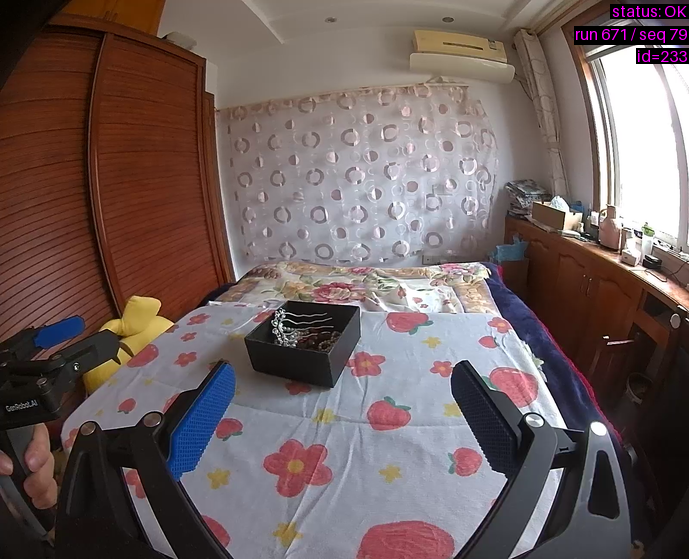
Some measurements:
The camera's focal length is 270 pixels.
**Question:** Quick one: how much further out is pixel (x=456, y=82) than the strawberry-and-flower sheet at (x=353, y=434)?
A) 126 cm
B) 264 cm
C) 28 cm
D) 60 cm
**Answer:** A

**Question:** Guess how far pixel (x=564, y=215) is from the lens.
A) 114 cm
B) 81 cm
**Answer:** A

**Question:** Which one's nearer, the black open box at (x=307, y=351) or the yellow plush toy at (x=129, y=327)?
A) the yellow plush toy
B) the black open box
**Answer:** B

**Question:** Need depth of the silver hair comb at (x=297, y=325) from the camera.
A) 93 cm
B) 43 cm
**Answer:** B

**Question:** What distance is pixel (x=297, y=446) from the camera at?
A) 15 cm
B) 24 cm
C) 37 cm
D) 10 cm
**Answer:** B

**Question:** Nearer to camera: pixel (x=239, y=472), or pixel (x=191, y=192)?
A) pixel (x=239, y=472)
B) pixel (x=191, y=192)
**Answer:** A

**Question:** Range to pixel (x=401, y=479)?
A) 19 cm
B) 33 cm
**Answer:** A

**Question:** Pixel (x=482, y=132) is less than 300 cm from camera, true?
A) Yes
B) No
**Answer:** A

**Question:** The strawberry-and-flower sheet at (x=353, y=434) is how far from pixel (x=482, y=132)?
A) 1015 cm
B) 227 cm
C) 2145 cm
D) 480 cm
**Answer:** B

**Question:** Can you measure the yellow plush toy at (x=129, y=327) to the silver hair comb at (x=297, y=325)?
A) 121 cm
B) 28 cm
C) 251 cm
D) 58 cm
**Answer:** D

